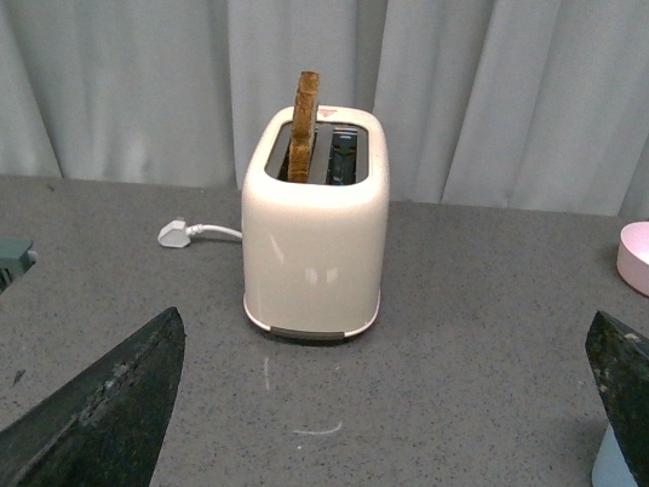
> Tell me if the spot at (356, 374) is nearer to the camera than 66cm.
yep
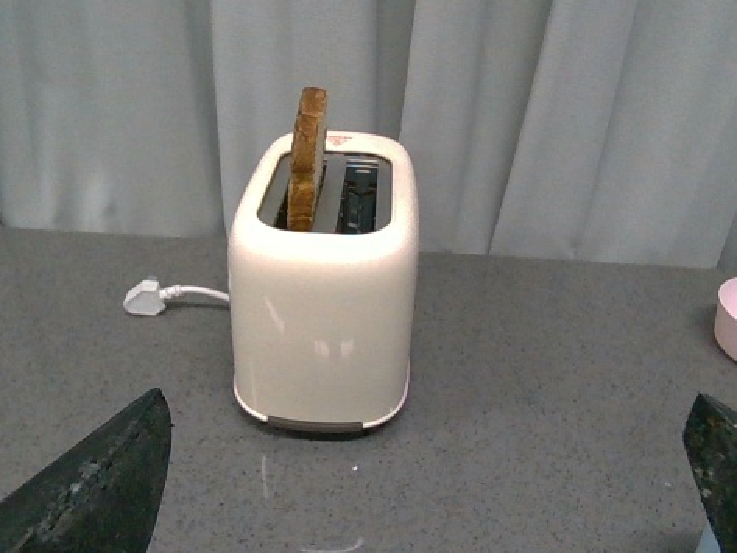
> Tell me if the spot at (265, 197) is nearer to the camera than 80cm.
yep
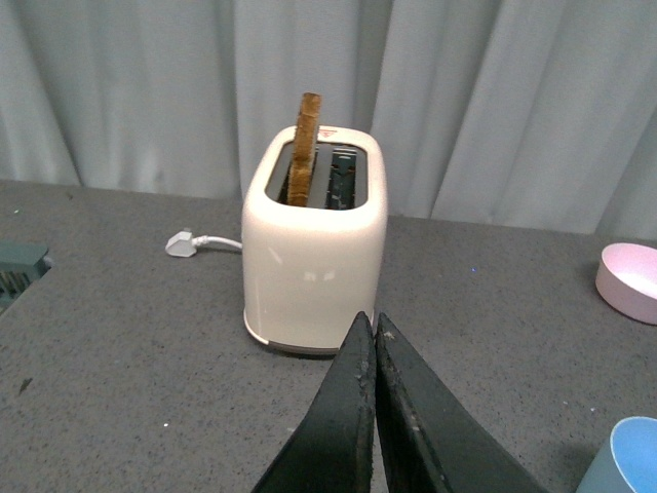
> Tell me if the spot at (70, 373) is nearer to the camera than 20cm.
nope
